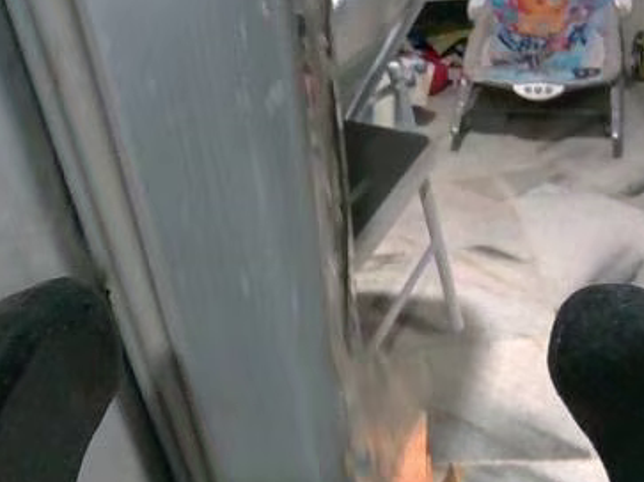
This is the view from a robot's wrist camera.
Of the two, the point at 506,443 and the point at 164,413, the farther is the point at 506,443.
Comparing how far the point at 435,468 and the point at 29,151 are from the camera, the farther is the point at 435,468.
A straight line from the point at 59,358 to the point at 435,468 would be 991 mm long.
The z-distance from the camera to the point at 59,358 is 82 mm.
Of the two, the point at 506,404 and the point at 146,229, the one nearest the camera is the point at 146,229.
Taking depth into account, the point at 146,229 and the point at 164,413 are 44 mm apart.
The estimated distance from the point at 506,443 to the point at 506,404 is 72 mm.
